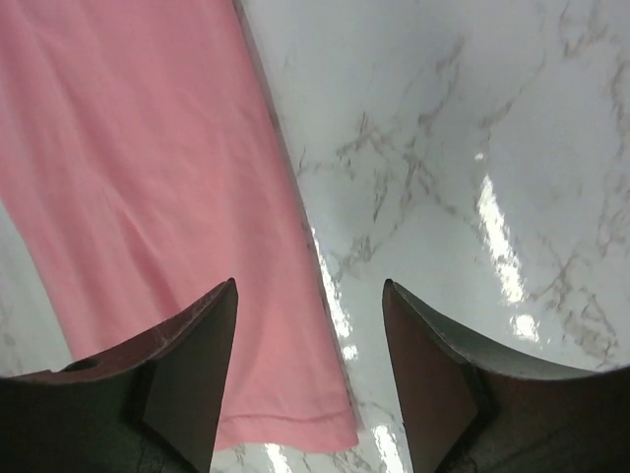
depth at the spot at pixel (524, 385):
5.0 centimeters.
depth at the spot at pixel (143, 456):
7.0 centimeters.
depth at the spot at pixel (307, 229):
21.2 centimeters.
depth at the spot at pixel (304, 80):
19.2 centimeters.
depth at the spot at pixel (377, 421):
22.9 centimeters.
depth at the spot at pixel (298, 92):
19.5 centimeters.
